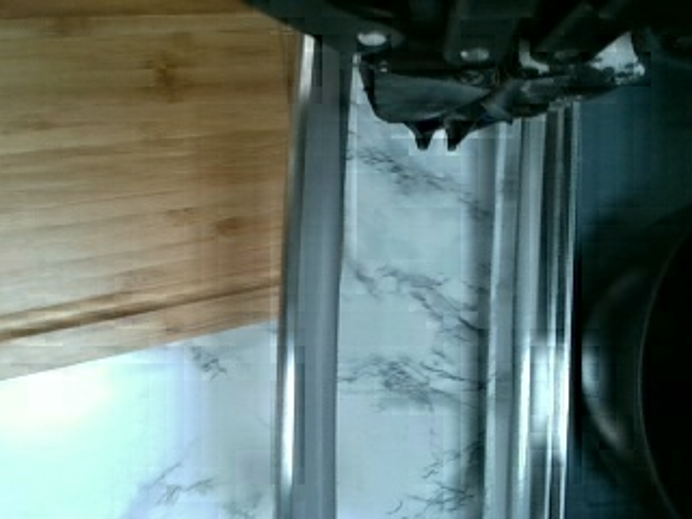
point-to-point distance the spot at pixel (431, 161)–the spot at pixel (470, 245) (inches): 2.0
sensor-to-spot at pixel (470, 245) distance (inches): 14.1
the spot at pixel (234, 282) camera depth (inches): 11.3
